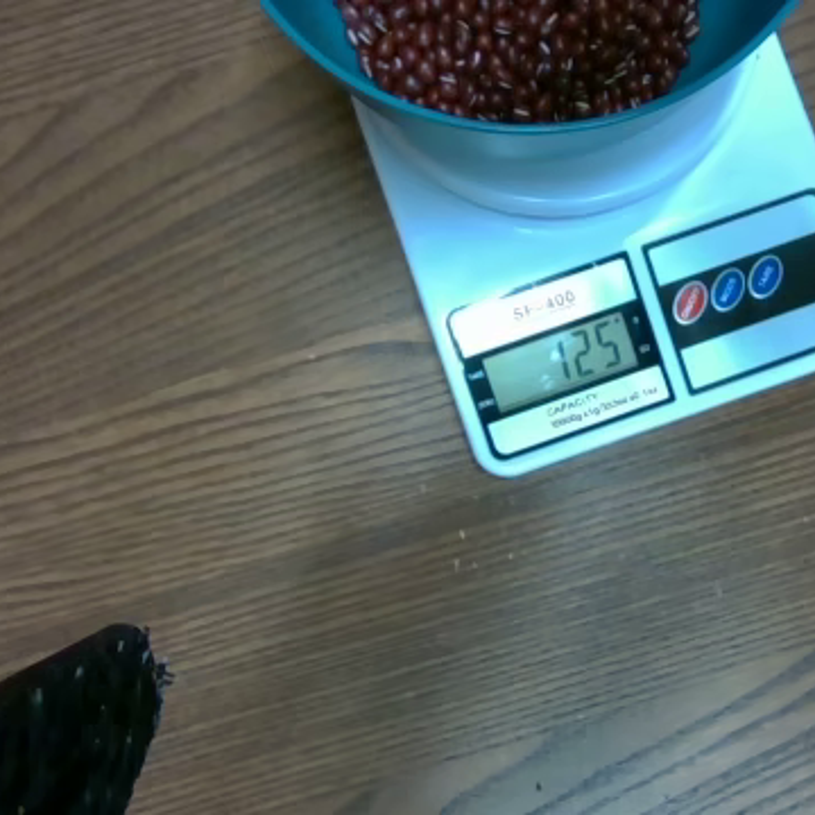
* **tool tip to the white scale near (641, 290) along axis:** 182 millimeters.
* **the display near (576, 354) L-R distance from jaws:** 21 millimeters to the right.
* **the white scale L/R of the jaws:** Right.
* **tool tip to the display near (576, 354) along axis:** 172 millimeters.
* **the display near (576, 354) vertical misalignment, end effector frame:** 25 millimeters down.
